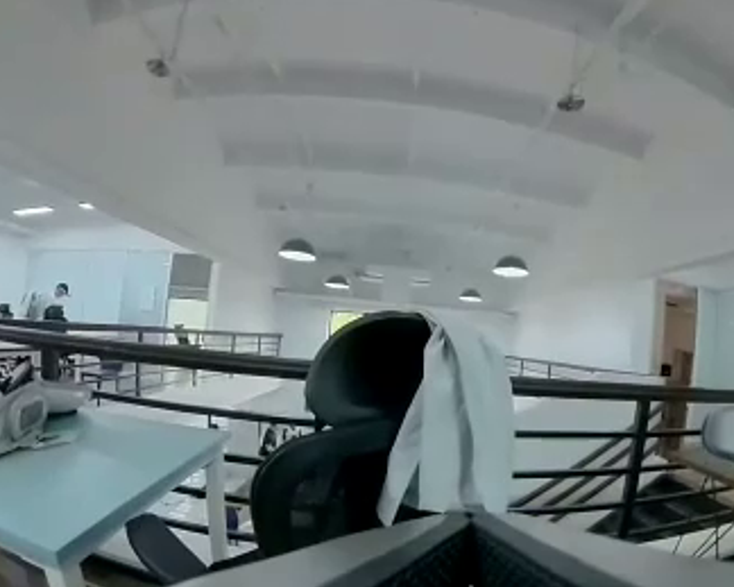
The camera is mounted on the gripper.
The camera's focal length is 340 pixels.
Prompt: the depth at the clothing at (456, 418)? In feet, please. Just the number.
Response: 1.4

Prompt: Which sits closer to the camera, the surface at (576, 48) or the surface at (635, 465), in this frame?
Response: surface at (635, 465)

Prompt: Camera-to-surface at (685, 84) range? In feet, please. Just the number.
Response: 7.1

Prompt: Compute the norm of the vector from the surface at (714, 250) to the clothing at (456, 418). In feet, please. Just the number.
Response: 11.6

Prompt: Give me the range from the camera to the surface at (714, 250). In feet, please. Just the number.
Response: 7.0

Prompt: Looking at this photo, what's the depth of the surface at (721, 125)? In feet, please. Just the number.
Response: 6.9

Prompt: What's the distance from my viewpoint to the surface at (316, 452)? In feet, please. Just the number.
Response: 1.3

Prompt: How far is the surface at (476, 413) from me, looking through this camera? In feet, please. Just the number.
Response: 1.4

